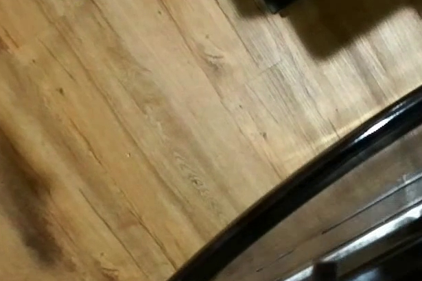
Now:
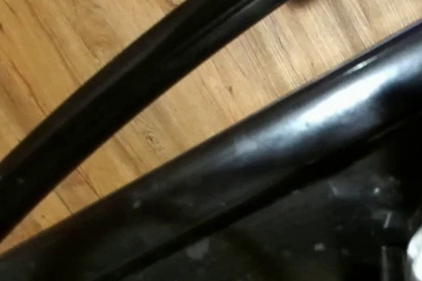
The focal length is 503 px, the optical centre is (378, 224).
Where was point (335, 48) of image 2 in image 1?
[357, 95]
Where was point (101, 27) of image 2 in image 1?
[149, 87]
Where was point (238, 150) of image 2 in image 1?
out of view
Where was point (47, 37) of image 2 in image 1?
[102, 98]
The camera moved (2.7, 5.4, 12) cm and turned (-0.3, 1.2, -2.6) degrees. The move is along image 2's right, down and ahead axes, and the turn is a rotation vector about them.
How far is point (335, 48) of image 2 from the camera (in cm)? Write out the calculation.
Match in image 1: (357, 95)
Lens distortion: small
Corrected for the turn = (357, 95) rotated by (0.3, -1.2, 2.6) degrees = (352, 91)
Parallax in y = 91 - 48 = 43 px
Pixels from centre = 91 - 224 = -133 px
Depth = (focal length * move down - pixels from centre * move ahead) / parallax = (503 * 5.4 - (-133) * 12) / 43 = (2716.2 - (-1596)) / 43 = 4312.2 / 43 = 100.3 cm
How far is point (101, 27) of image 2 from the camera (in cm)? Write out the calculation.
Match in image 1: (149, 87)
Lens distortion: small
Corrected for the turn = (149, 87) rotated by (0.3, -1.2, 2.6) degrees = (142, 72)
Parallax in y = 72 - 27 = 45 px
Pixels from centre = 72 - 224 = -152 px
Depth = (focal length * move down - pixels from centre * move ahead) / parallax = (503 * 5.4 - (-152) * 12) / 45 = (2716.2 - (-1824)) / 45 = 4540.2 / 45 = 100.9 cm
